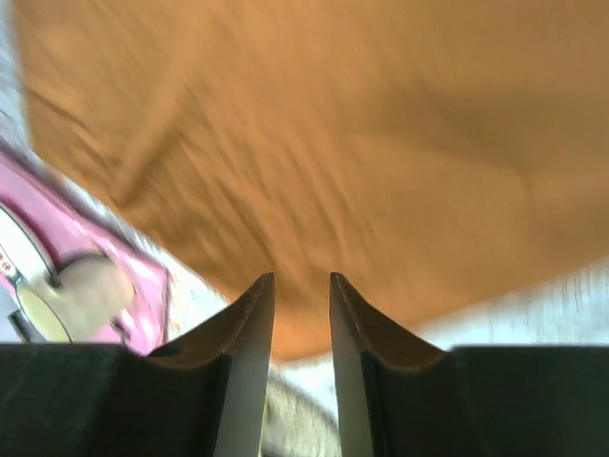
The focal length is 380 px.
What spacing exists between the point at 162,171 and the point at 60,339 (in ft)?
0.73

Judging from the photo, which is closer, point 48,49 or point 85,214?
point 48,49

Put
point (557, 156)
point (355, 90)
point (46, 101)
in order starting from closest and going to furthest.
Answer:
point (557, 156) < point (355, 90) < point (46, 101)

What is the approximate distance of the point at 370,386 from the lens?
5.4 centimetres

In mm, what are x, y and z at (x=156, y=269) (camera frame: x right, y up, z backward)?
(-150, -38, -378)

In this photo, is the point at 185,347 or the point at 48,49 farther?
the point at 48,49

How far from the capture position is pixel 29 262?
20.63 inches

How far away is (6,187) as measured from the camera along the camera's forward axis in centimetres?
45.7

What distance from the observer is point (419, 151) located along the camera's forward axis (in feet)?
0.66

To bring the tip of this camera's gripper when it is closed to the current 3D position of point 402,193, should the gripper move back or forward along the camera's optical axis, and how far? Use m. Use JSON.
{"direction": "forward", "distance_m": 0.069}

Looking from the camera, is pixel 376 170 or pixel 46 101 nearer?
pixel 376 170

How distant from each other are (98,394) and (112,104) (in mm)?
337

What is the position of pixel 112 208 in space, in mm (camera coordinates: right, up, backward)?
(-196, 24, -380)

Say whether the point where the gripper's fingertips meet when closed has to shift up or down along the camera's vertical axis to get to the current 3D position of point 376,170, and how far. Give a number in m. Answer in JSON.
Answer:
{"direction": "up", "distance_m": 0.055}

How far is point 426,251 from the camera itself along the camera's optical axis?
0.746 feet

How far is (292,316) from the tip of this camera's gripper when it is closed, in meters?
0.18

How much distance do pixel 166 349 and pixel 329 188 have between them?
0.18 meters

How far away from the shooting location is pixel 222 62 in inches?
9.40

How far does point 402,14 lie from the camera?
177mm

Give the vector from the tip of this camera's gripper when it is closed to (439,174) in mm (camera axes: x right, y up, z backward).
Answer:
(74, 51, -53)

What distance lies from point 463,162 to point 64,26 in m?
0.32

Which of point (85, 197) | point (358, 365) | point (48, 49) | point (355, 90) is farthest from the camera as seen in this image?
point (85, 197)

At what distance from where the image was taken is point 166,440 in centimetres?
4.4

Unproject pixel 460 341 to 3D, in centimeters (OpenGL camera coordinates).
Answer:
(10.3, -7.2, -24.6)

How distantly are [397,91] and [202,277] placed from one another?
0.25 m

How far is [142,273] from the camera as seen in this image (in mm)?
381

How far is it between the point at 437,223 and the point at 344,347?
146 mm
